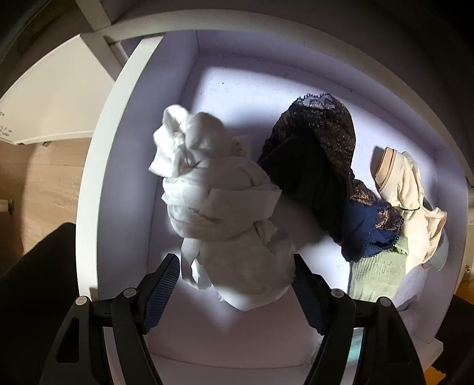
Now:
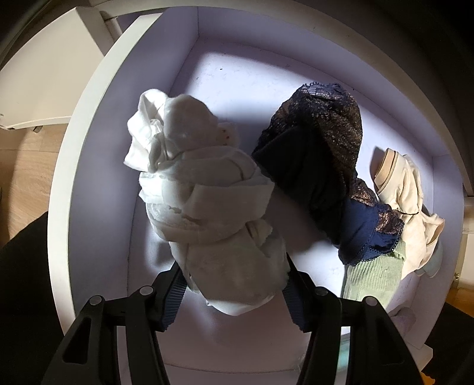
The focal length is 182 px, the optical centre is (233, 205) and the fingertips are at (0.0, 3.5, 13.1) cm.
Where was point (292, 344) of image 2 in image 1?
[302, 339]
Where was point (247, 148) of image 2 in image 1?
[255, 157]
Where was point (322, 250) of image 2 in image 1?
[327, 248]
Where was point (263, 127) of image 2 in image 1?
[266, 136]
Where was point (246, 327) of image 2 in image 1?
[256, 321]
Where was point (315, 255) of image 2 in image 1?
[321, 252]
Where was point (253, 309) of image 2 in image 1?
[264, 305]
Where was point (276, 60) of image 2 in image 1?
[275, 70]
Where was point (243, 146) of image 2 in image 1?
[253, 156]
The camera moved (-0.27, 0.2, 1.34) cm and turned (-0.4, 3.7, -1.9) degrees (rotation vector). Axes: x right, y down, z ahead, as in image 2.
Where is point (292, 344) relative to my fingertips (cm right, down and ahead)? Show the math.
Match in image 1: (302, 339)
Lens distortion: too large to triangulate
Depth by eye ≈ 15.1 cm
Right of the camera ≈ 6.7 cm
Down from the camera ≈ 15.7 cm
From the fingertips = (right, down, depth) - fingertips = (6.7, 15.7, 15.1) - (0.0, 3.5, 13.1) = (6.7, 12.2, 2.0) cm
If I closed now, would that point be between the fingertips? no
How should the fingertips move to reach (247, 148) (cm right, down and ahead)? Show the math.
Match in image 1: (255, 157)
Lens distortion: small
Corrected for the turn = (255, 157) rotated by (0.4, -3.7, 1.9) degrees = (245, 156)
Disparity in y = 156 - 148 = 8 px, too small to triangulate
Depth by eye ≈ 14.2 cm
Right of the camera ≈ 1.1 cm
Down from the camera ≈ -4.6 cm
From the fingertips = (right, down, depth) - fingertips = (1.1, -4.6, 14.2) - (0.0, 3.5, 13.1) = (1.1, -8.1, 1.1) cm
If I closed now, would that point be between the fingertips? no
